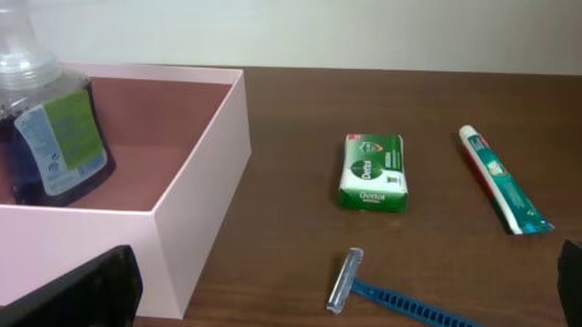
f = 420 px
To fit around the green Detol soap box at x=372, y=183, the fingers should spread 5.3 cm.
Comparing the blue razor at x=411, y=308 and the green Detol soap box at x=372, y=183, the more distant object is the green Detol soap box.
